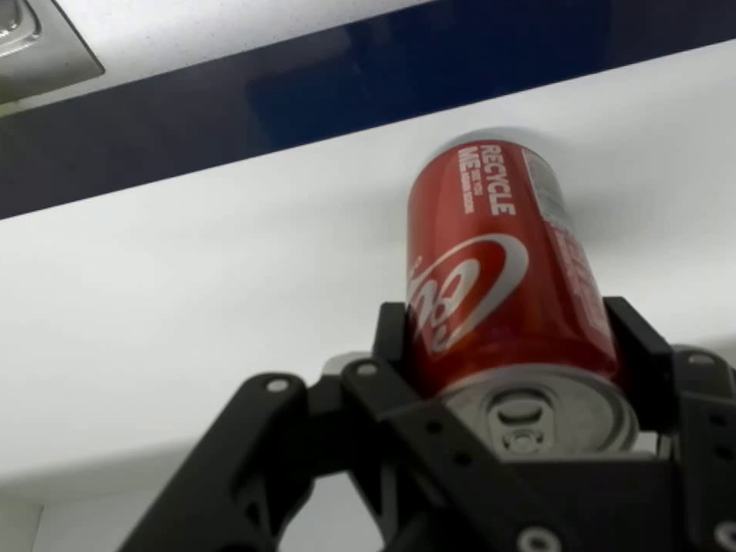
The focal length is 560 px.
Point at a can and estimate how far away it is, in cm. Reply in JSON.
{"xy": [514, 361], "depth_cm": 12.0}
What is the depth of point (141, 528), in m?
0.08
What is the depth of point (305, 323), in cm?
29.6
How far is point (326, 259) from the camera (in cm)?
25.7
